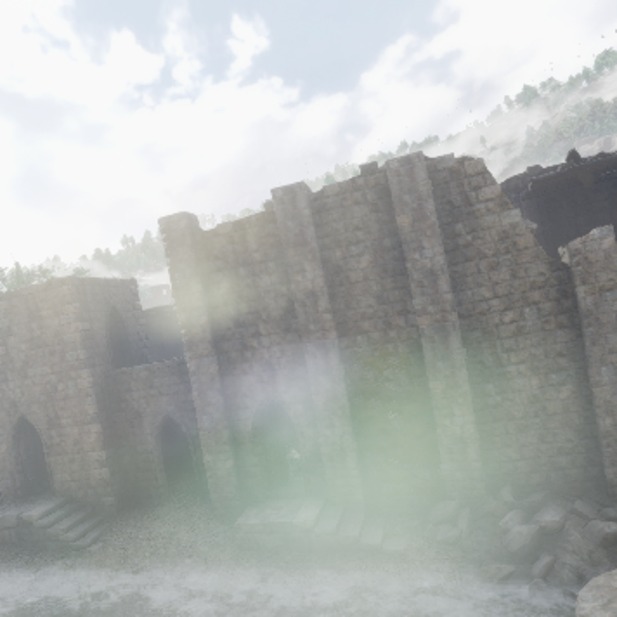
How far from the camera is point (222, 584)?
18.2 metres

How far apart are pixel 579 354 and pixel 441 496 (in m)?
6.80

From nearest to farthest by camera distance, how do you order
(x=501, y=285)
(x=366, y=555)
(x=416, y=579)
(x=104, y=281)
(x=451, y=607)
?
1. (x=451, y=607)
2. (x=416, y=579)
3. (x=366, y=555)
4. (x=501, y=285)
5. (x=104, y=281)

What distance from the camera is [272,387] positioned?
2203 cm

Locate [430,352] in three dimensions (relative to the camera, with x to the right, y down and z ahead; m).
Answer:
(4.20, 1.62, 20.33)

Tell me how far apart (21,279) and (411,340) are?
84.2ft

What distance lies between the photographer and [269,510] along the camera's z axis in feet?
68.6

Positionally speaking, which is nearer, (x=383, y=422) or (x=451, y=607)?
(x=451, y=607)

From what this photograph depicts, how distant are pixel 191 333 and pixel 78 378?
19.5 feet

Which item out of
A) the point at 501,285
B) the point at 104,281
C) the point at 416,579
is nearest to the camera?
the point at 416,579

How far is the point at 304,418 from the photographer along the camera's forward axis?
21.8 metres

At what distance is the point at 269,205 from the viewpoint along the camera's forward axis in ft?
71.5

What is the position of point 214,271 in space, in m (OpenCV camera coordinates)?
(-3.95, -1.49, 22.49)

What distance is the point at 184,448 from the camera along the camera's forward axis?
27.3 metres

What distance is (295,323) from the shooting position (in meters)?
21.8

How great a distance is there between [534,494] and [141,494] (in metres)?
16.1

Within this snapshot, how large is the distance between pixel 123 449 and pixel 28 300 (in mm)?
8130

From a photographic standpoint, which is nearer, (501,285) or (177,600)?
(177,600)

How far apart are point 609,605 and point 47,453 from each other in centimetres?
2181

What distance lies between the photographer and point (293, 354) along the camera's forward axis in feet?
71.6

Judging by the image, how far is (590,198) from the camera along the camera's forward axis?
2831 centimetres

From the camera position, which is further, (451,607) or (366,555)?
(366,555)

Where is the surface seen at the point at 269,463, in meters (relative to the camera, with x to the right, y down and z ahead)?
(-1.68, 6.44, 22.55)
